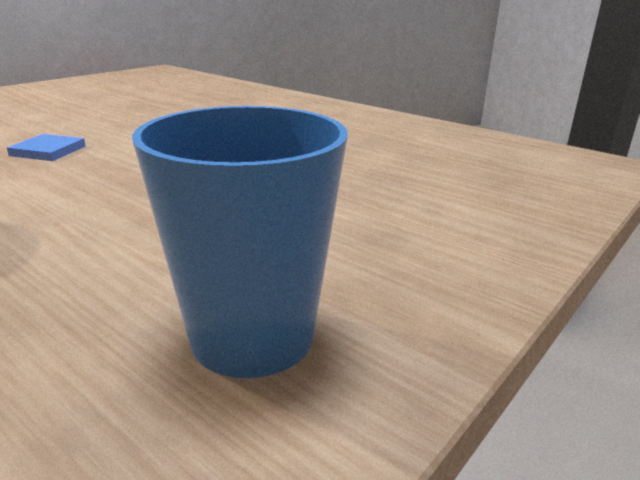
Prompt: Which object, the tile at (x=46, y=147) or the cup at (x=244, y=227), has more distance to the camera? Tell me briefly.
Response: That's the tile.

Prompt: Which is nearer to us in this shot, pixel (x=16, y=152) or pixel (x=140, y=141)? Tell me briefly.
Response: The closer one is pixel (x=140, y=141).

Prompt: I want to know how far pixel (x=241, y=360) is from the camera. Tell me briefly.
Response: I'd estimate 8.6 in.

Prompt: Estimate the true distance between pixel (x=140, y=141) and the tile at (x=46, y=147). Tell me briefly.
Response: About 13.1 in, straight-line.

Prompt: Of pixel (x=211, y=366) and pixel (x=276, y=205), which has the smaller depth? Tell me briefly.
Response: The nearer one is pixel (x=276, y=205).

